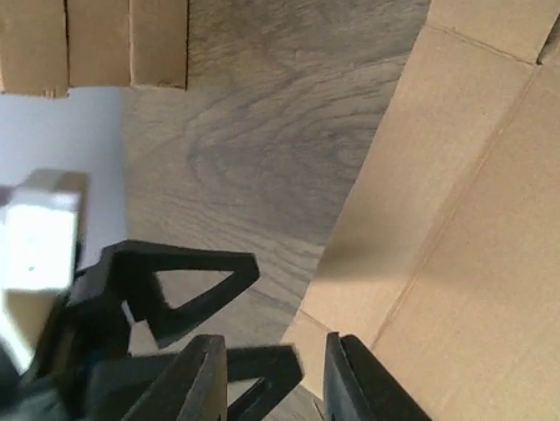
whether the surface at 390,285 is farther from the viewer than the blank at pixel 523,210
Return a boolean. true
As seen in the photo, which lies farther from the camera: the surface at 476,158 or the surface at 131,34? surface at 131,34
What is the distance between the surface at 419,281 and the blank at pixel 523,210, measured point to point (millimetres)? A rough figure will do. Leave out the unit. 67
What's the depth to the surface at 419,281 (millimetres)? A rough figure will do. Leave out the unit. 250
Next: the surface at 523,141 or the surface at 271,211, which is closer to the camera? surface at 523,141
